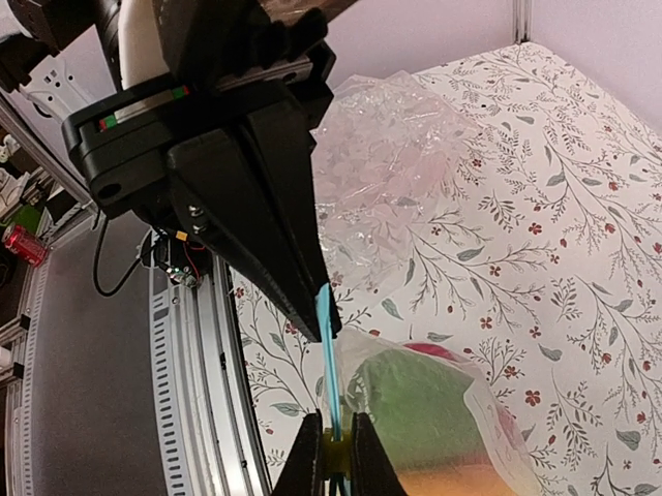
(1) In this picture, how far from the camera is pixel [573, 237] (mm)?
Solution: 353 mm
(2) Please compute the straight-line distance between pixel [543, 215] and pixel [340, 465]. Measure in mm.
Solution: 406 mm
(3) What's the spatial distance between pixel [444, 319] and pixel [68, 319] (mm)?
Solution: 625 mm
(4) I want to know how far pixel [583, 145] is from pixel [361, 443]. Measure in mm.
Solution: 536 mm
(5) I'm trying to figure out if pixel [361, 443] or pixel [543, 215] is closer to the camera. Which?
Solution: pixel [361, 443]
